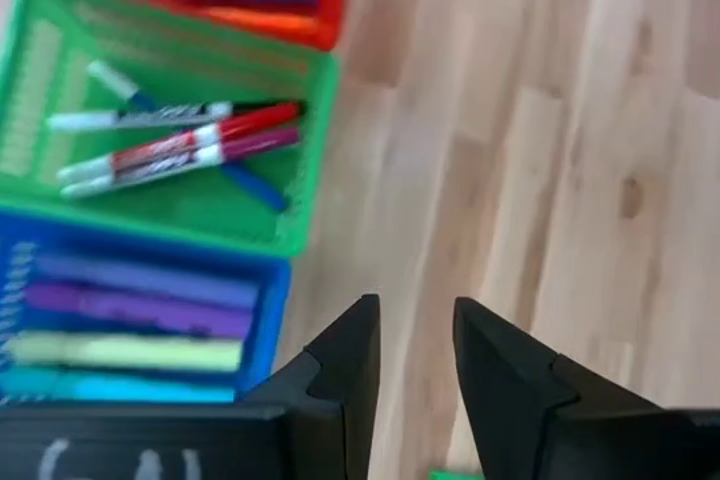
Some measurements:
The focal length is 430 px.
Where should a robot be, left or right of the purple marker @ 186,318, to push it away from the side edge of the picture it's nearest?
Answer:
Left.
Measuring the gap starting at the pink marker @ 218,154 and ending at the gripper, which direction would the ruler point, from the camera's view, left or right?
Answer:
Right.
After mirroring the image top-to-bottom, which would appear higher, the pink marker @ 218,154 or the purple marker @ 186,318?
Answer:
The purple marker.
